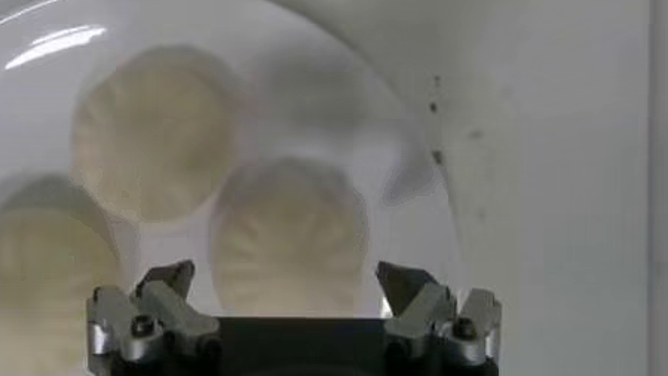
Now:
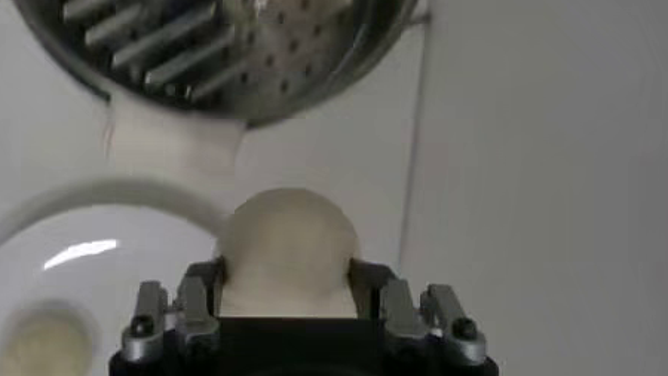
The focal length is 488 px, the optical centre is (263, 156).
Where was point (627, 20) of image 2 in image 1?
out of view
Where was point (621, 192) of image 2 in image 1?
out of view
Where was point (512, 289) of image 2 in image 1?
out of view
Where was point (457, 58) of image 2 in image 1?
out of view
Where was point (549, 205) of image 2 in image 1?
out of view
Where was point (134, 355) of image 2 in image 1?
on the gripper
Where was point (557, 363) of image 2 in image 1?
out of view
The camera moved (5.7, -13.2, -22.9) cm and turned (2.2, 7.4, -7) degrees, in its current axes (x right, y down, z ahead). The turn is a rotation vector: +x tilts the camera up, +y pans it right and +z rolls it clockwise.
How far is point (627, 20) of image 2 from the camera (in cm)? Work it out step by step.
Match in image 1: out of view, so can't triangulate
Depth by eye ≈ 64.2 cm
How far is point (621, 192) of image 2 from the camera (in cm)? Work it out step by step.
Match in image 1: out of view, so can't triangulate
Depth by eye ≈ 63.1 cm
